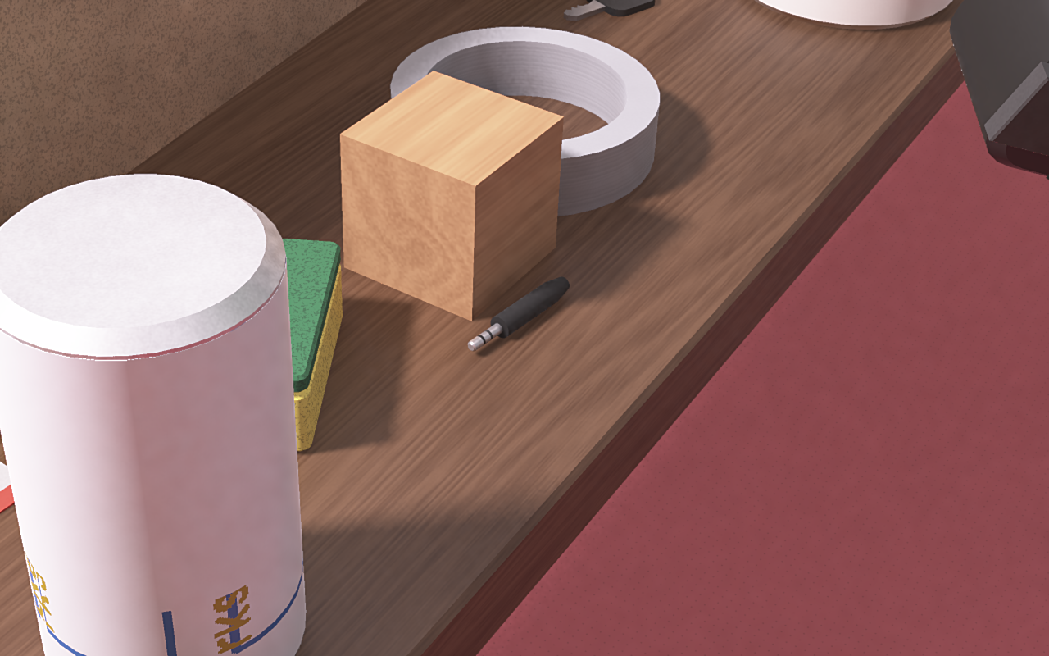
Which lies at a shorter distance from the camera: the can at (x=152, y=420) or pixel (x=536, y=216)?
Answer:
can at (x=152, y=420)
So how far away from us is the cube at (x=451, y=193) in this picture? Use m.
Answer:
0.520
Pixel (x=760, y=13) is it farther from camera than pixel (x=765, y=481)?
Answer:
no
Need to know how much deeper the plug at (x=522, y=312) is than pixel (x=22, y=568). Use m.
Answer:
0.089
